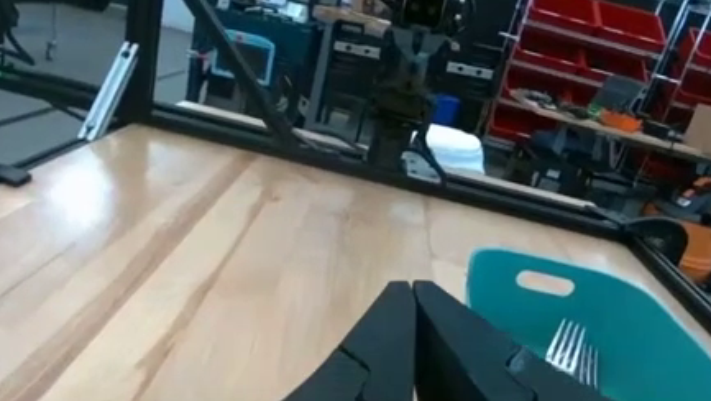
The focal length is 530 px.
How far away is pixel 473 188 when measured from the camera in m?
0.799

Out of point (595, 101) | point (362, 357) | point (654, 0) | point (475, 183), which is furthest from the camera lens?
point (654, 0)

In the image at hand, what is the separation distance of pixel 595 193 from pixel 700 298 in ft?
9.182

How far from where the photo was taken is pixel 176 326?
0.366 meters

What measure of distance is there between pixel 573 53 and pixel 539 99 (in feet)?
1.944

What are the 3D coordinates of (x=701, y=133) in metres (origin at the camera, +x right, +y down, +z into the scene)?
(1.921, -0.368, 2.943)

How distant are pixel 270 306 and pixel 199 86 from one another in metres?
2.587

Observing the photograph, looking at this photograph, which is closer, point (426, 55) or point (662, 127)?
point (426, 55)

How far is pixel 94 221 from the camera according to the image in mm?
470

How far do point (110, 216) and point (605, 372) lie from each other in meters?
0.439

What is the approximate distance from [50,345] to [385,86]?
0.518 meters

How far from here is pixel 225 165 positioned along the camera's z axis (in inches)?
26.64

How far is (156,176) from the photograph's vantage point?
0.593m

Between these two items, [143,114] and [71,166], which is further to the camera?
[143,114]

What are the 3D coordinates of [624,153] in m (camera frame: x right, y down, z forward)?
(1.744, -0.302, 3.452)

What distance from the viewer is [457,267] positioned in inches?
22.15

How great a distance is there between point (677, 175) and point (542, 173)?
99.1 centimetres

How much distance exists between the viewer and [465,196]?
2.500 ft

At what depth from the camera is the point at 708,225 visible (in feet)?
9.960

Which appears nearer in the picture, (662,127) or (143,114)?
(143,114)

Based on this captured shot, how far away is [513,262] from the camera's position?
417 mm

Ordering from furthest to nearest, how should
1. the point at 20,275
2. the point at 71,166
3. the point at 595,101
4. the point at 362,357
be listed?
the point at 595,101 > the point at 71,166 > the point at 20,275 > the point at 362,357

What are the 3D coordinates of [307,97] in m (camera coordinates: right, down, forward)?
(-0.253, -0.542, 2.857)
